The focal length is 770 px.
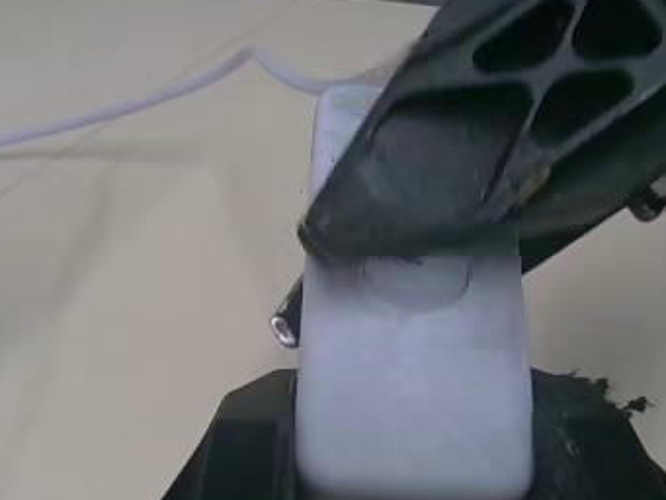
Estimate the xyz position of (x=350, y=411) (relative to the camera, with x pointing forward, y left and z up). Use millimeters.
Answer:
(77, -2, -16)

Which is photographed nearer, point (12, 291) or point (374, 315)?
point (374, 315)

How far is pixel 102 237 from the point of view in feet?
1.086

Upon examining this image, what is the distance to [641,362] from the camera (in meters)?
0.258

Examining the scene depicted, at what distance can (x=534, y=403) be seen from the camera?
79 millimetres

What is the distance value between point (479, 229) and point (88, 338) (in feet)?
0.733

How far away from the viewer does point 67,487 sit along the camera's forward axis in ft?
0.725

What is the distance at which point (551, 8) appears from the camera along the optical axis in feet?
0.246

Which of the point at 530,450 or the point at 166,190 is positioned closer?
the point at 530,450

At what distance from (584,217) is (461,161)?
0.053ft

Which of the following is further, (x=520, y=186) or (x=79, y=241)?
(x=79, y=241)

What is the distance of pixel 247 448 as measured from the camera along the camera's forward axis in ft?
0.235

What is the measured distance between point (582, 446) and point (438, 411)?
0.014 metres

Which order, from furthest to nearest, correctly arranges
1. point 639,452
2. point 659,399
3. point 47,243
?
point 47,243 → point 659,399 → point 639,452

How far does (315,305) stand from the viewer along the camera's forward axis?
0.081 metres

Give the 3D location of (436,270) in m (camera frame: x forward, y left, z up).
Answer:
(0.080, -0.011, -0.002)

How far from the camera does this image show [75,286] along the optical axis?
11.89 inches

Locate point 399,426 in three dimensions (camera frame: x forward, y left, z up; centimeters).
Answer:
(7.6, -0.7, -1.8)

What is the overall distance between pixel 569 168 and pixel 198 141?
0.341m

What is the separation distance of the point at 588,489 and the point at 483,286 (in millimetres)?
23

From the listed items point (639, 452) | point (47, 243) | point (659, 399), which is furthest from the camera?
point (47, 243)

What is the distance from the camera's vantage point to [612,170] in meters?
0.078
